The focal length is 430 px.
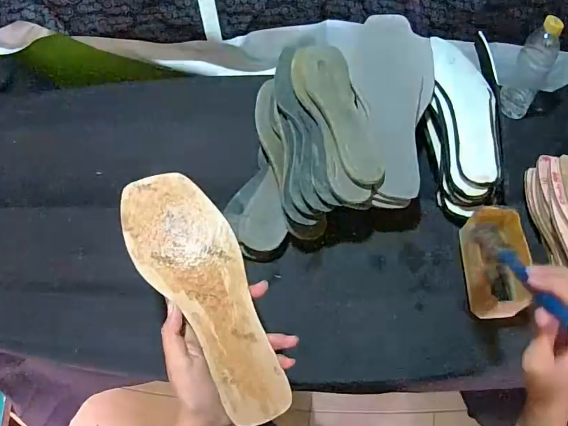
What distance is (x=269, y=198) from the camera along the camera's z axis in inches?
20.86

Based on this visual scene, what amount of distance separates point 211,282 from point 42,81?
66.4cm

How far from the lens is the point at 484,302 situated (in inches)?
17.45

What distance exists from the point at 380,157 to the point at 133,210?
27.6 centimetres

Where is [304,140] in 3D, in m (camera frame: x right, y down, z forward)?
(0.024, -0.083, 0.488)

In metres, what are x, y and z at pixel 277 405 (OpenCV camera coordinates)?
(-0.004, 0.165, 0.345)

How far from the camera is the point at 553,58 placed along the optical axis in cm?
52.7

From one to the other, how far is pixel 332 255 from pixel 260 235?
92 millimetres

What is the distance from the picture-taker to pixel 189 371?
0.320m

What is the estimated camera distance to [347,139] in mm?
484

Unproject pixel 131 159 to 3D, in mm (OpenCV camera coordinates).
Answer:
(-232, -82, 628)

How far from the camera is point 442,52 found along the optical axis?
2.003 feet

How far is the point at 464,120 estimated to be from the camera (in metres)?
0.532

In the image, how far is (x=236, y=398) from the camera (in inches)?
13.25

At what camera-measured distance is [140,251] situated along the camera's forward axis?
0.356 m
